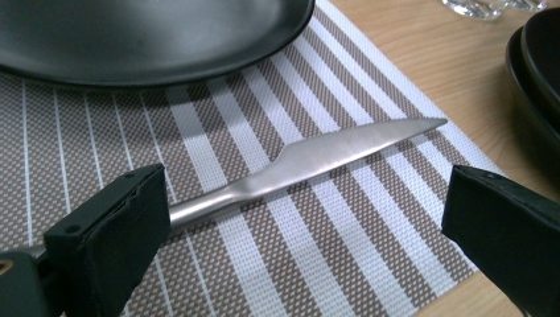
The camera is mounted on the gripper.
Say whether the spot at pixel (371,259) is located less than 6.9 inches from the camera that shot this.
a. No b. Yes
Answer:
b
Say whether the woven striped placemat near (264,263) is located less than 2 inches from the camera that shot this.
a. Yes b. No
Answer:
b
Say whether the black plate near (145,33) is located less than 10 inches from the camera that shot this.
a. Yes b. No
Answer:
a
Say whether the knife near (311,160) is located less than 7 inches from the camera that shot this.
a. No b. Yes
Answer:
b
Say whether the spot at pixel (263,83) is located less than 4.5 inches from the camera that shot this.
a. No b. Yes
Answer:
a
